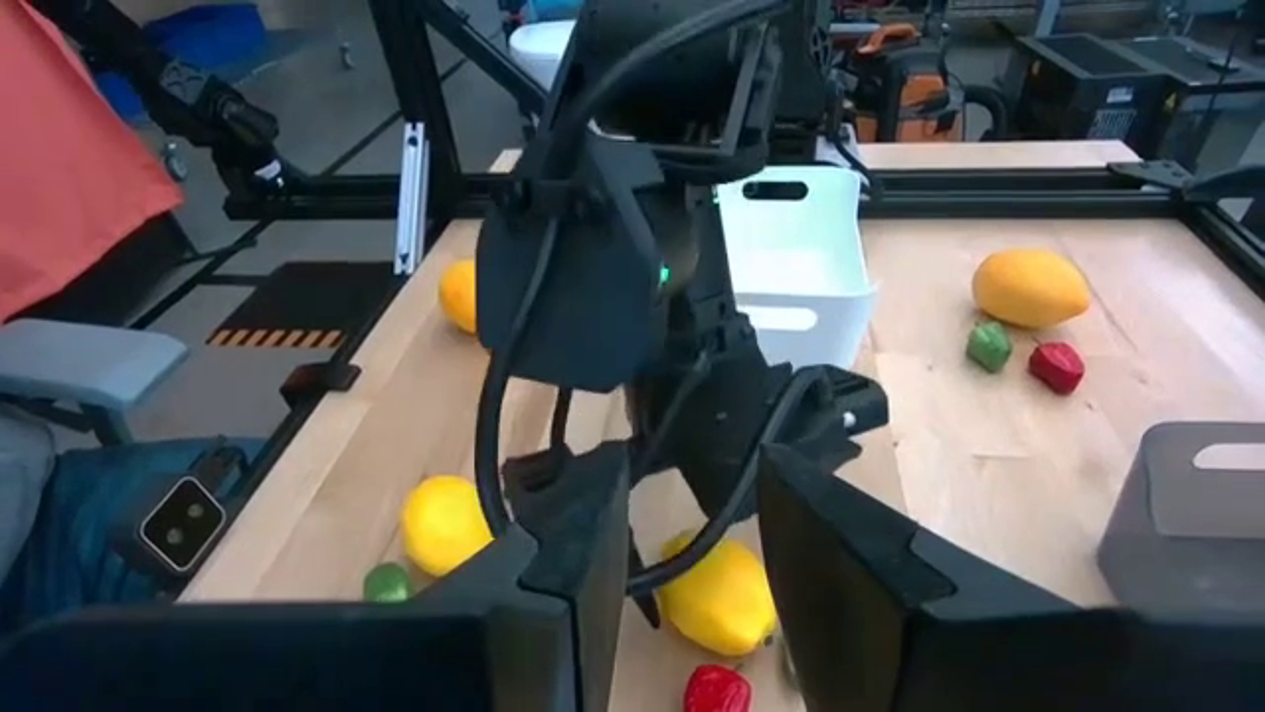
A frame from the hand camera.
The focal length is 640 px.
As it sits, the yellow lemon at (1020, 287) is 0.05m tall.
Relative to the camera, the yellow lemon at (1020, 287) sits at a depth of 0.47m.
